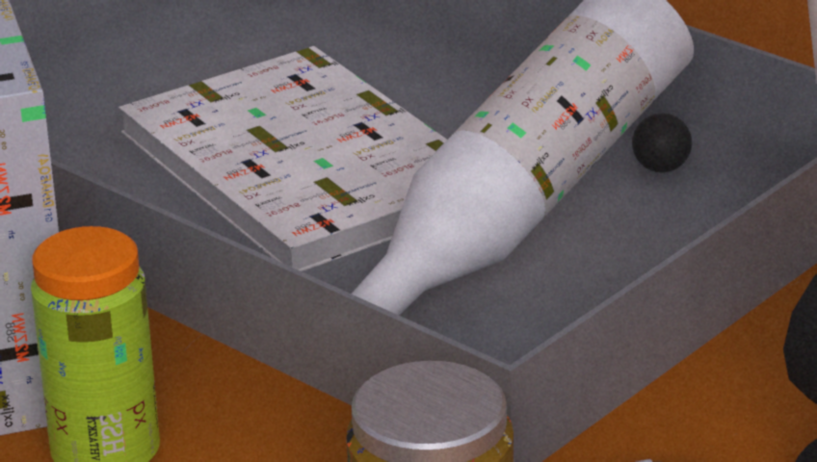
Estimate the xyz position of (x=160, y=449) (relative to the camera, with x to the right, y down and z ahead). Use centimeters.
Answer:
(-14.2, 12.5, 152.5)

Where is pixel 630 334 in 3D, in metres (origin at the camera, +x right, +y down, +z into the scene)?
(0.128, 0.060, 1.533)

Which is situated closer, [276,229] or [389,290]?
[389,290]

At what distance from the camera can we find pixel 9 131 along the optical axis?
144.6 centimetres

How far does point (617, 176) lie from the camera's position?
177.4 centimetres

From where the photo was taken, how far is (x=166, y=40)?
6.455 feet

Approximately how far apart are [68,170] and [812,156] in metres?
0.493

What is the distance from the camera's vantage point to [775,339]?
5.265 ft

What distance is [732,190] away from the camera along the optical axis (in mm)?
1754

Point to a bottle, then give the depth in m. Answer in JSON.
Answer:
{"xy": [529, 144], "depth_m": 1.609}

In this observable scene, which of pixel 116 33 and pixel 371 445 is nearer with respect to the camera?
pixel 371 445

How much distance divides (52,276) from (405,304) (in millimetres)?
248

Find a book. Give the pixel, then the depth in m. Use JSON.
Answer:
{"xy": [289, 153], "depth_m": 1.773}

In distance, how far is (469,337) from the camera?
1611mm

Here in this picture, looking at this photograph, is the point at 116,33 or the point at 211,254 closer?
the point at 211,254

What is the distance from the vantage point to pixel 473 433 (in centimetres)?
134.4

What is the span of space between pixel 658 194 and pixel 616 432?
269mm

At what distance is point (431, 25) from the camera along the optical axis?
6.458 feet

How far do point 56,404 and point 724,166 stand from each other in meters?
0.527
